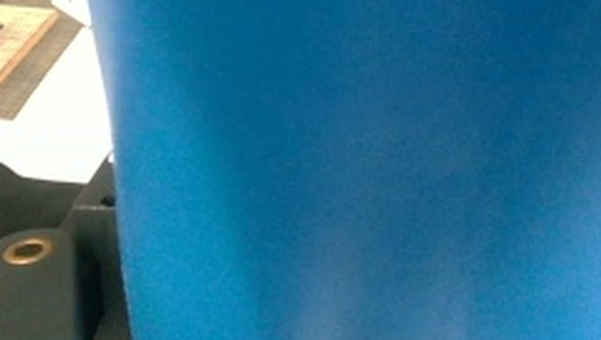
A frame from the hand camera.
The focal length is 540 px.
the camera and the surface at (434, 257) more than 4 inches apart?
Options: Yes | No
No
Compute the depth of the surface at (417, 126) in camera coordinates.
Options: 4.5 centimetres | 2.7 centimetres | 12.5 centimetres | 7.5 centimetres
4.5 centimetres
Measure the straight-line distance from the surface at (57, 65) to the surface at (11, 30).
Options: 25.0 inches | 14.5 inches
14.5 inches
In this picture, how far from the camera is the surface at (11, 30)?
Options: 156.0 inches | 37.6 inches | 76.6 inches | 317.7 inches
76.6 inches
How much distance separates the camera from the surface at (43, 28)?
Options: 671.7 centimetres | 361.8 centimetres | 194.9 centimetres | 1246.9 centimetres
194.9 centimetres
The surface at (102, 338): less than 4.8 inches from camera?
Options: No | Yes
Yes
